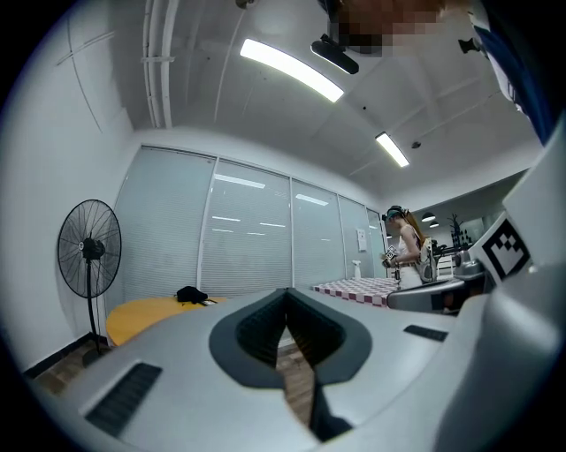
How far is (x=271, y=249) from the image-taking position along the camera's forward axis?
162.2 cm

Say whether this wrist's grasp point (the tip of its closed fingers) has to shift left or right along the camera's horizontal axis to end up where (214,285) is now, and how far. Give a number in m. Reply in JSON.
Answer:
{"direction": "left", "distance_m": 0.729}

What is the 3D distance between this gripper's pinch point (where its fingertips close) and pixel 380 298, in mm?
1310

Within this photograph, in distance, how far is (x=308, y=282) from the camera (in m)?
1.75

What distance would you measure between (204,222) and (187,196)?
359 millimetres

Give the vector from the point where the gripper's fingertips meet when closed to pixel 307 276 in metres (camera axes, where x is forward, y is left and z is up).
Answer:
(1.664, -0.300, -0.662)

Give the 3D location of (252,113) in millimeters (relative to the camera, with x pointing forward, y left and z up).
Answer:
(1984, 598, 2060)

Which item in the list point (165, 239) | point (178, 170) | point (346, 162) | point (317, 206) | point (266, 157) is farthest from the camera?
point (346, 162)

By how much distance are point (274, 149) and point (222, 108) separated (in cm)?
117.5

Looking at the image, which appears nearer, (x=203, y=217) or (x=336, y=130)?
(x=203, y=217)

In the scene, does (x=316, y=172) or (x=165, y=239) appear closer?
(x=165, y=239)

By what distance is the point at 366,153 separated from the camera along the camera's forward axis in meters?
2.83

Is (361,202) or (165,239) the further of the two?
(361,202)

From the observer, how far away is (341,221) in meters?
2.46

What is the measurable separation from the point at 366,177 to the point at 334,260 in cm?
309.1

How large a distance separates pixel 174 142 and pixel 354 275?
11.669ft

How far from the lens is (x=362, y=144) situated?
2605 millimetres

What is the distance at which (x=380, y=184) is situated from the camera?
12.587 feet

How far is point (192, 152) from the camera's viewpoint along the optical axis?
4.420 feet

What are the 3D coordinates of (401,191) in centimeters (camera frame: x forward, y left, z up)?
(324.4, -352.1, 105.0)

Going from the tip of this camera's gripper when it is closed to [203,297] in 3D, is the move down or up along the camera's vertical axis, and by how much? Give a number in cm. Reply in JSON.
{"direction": "down", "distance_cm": 56.2}

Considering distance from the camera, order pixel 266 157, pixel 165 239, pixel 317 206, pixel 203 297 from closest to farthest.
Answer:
1. pixel 203 297
2. pixel 165 239
3. pixel 266 157
4. pixel 317 206

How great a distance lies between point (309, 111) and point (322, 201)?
173.1 cm

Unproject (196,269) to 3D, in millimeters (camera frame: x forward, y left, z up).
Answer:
(1152, 879, -441)

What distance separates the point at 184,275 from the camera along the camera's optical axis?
107.7 centimetres

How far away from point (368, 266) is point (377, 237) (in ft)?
3.25

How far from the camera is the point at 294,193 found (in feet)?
6.61
